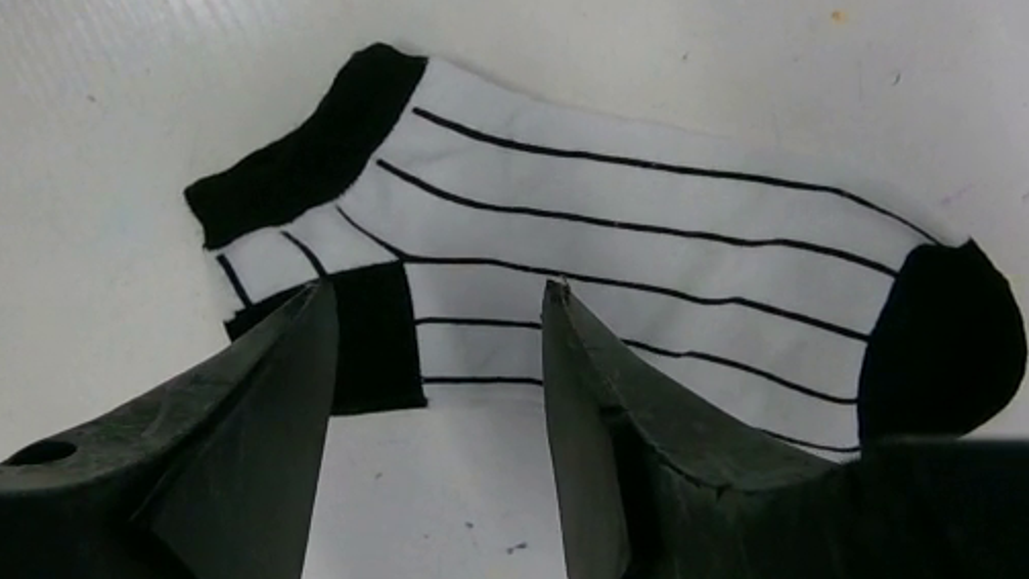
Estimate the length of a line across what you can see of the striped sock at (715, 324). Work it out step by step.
True size ≈ 21.0 cm
Edge pixels: (196, 184), (1005, 403)
Size in the image = sqrt((1005 - 196)^2 + (403 - 184)^2) = 838 px
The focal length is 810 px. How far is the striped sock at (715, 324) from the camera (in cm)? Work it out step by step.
Distance = focal length * true size / size in the image = 810 * 21.0 / 838 = 20.3 cm
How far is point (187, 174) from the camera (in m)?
0.204
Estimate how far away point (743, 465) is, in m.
0.070
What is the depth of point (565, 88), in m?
0.198
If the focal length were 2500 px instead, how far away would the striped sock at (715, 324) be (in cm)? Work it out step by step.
Distance = focal length * true size / size in the image = 2500 * 21.0 / 838 = 62.6 cm
